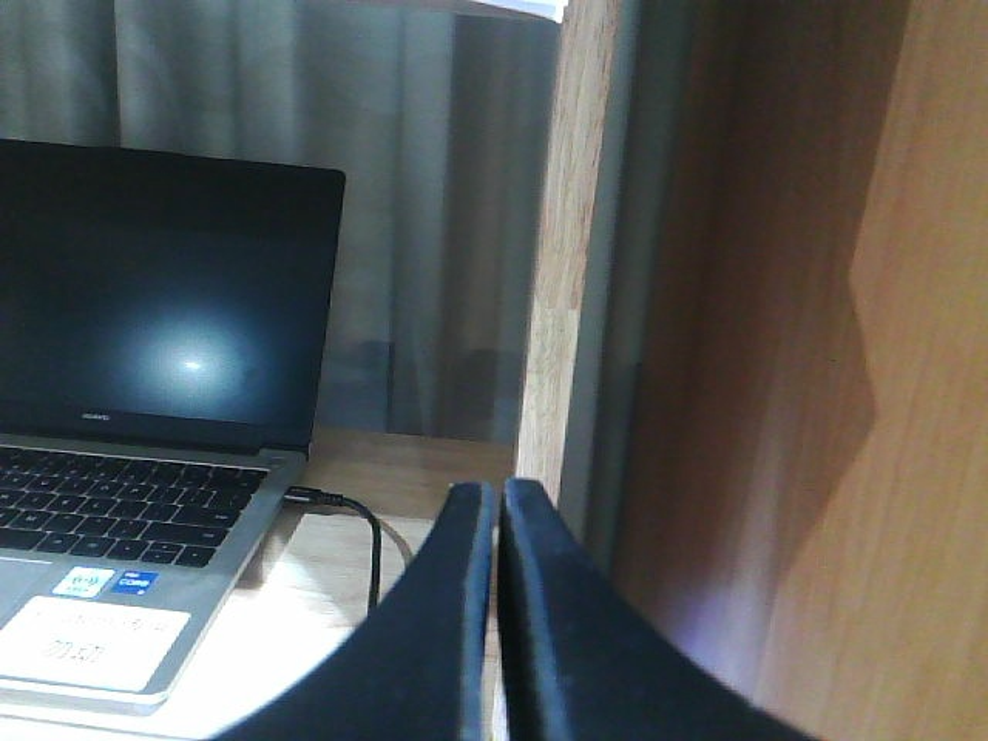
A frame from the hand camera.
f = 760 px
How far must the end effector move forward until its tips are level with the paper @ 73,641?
Something like 18.6 centimetres.
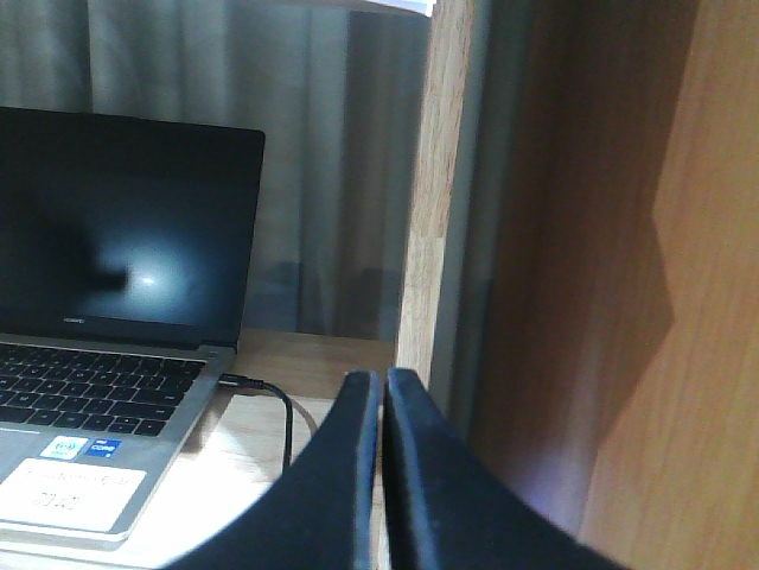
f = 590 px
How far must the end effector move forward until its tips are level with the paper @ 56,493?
Something like 18.5 centimetres.
